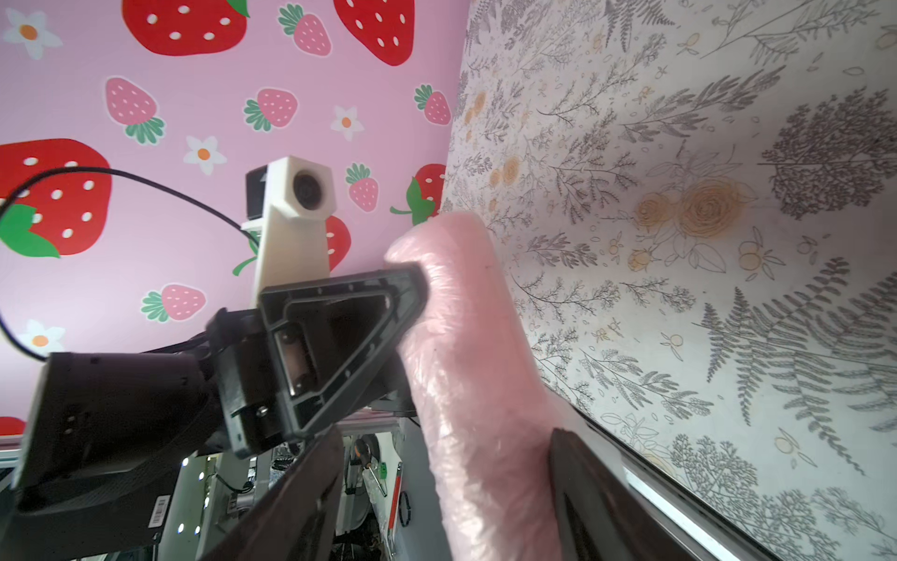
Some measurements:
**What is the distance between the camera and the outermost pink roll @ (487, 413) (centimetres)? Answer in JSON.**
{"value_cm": 10.2}

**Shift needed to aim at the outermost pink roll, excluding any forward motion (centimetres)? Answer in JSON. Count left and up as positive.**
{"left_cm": -1.4, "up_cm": 0.5}

